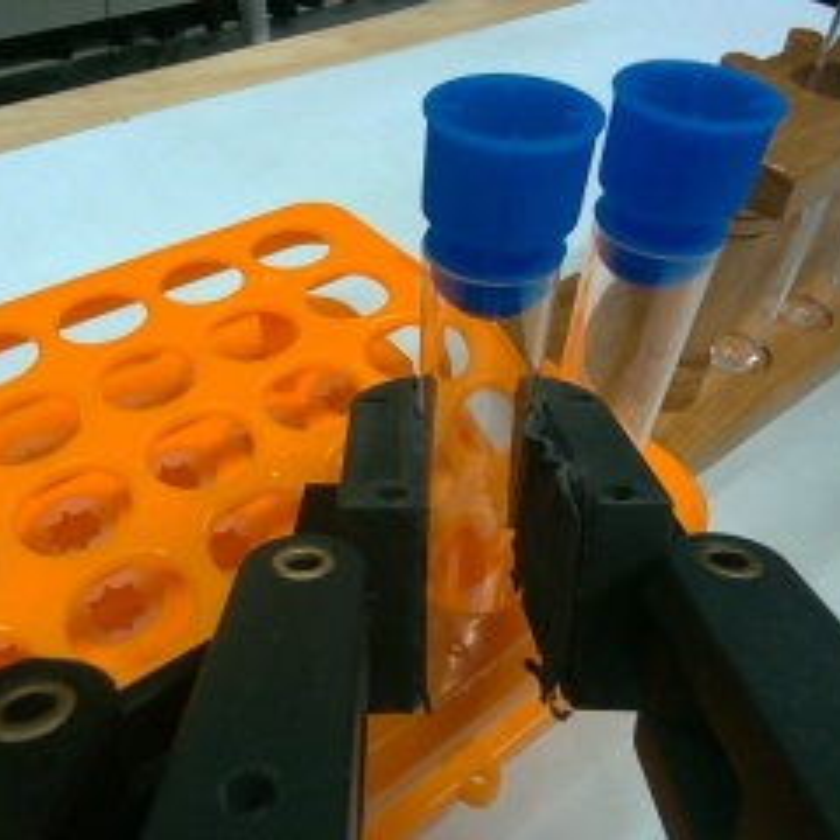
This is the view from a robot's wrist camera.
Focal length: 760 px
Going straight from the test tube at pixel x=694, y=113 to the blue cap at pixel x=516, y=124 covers 0.9 in.
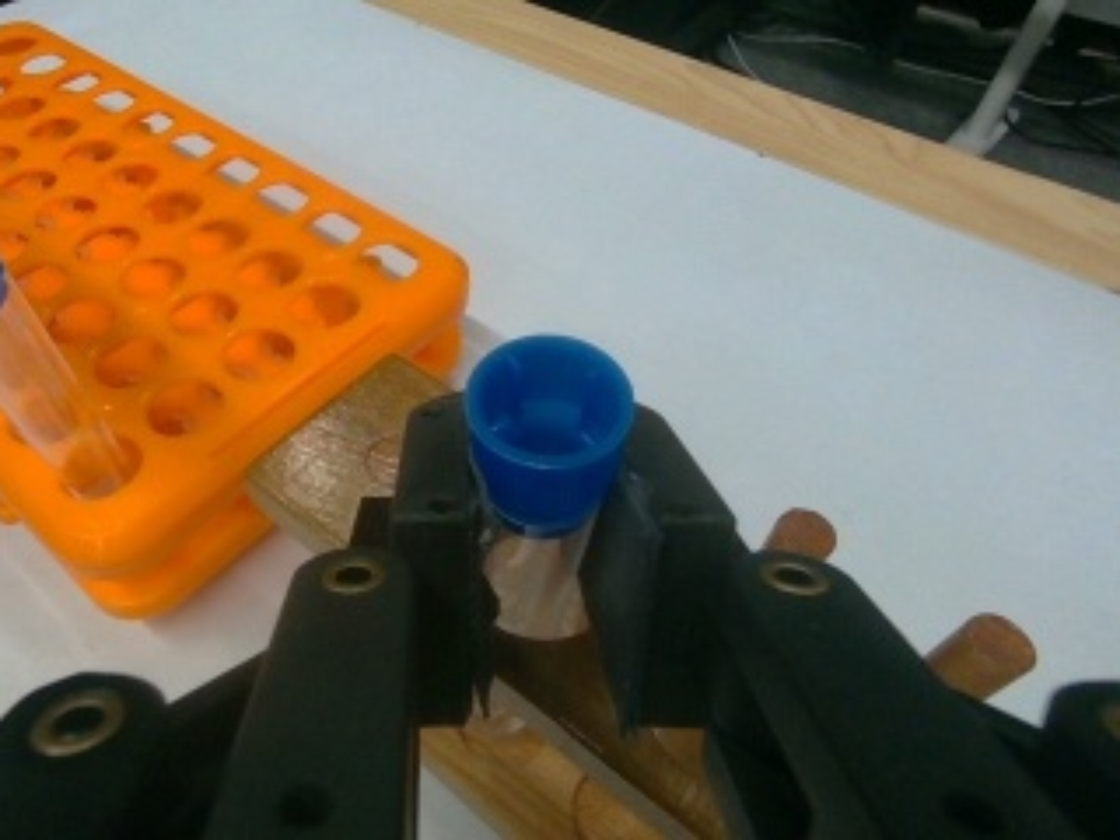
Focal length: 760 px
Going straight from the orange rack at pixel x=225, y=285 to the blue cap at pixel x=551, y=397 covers 5.6 in.
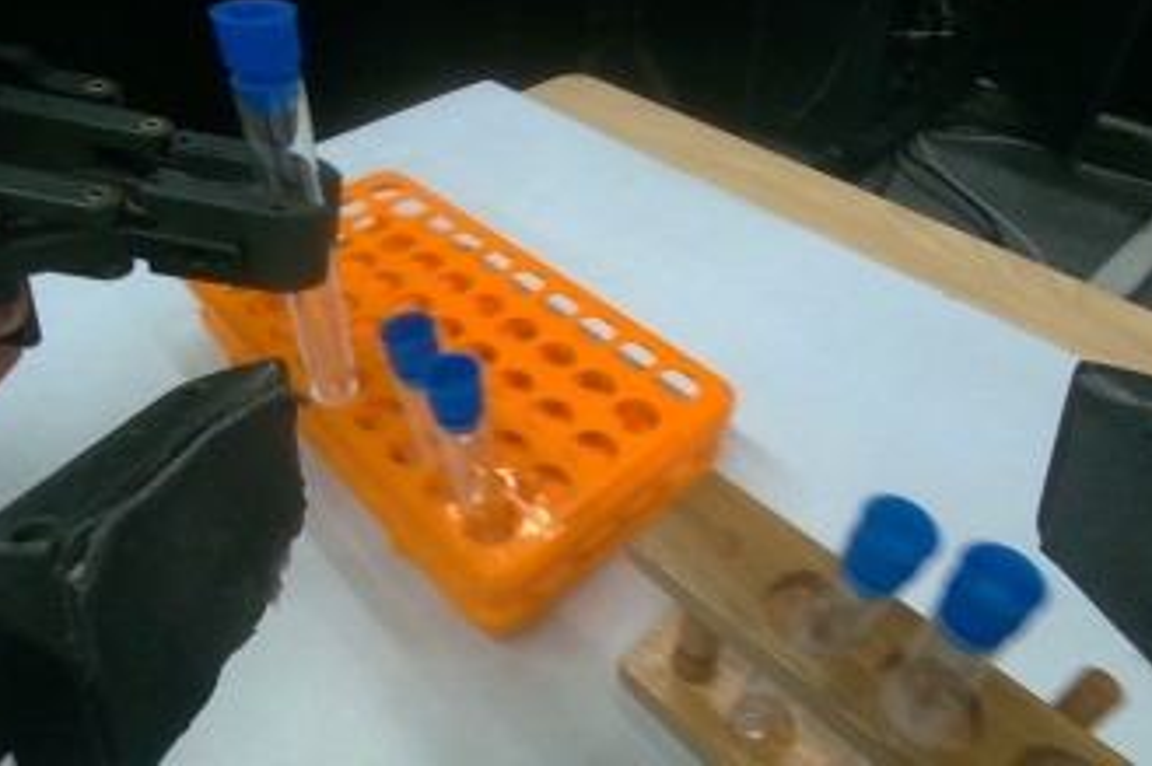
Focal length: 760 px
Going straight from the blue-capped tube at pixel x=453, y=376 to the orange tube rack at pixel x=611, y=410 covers 3.5 in.
